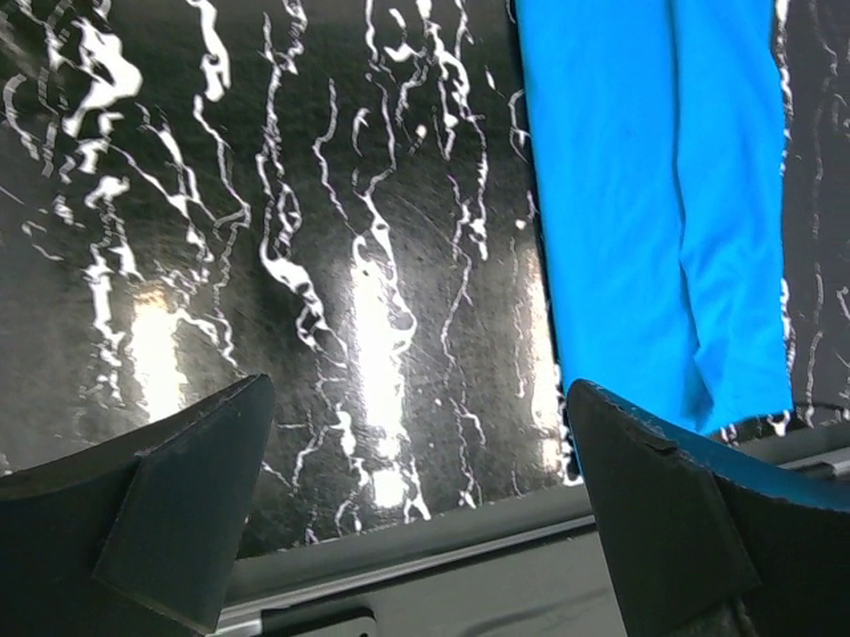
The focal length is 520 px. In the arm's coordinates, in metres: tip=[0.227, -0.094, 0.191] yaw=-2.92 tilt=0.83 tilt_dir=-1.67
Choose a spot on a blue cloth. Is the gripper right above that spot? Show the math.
Blue cloth: pixel (654, 96)
Going straight down, the gripper lands at: (327, 329)
Gap right in the picture ≈ 0.233 m
Gap up in the picture ≈ 0.167 m
Picture right, in the arm's axes = (cos(yaw), sin(yaw)) = (cos(-2.92), sin(-2.92)) = (-0.976, -0.220)
Picture up, in the arm's axes = (-sin(yaw), cos(yaw)) = (0.220, -0.976)
Move = gap right × picture right + gap up × picture up = 0.233 × (-0.976, -0.220) + 0.167 × (0.220, -0.976) = (-0.191, -0.214) m
New position = tip + move = (0.227, -0.094) + (-0.191, -0.214) = (0.036, -0.308) m
Distance to move = √((-0.191)² + (-0.214)²) = 0.287 m
Lined up (within 0.02 m)? 0.287 ≥ 0.02, so no
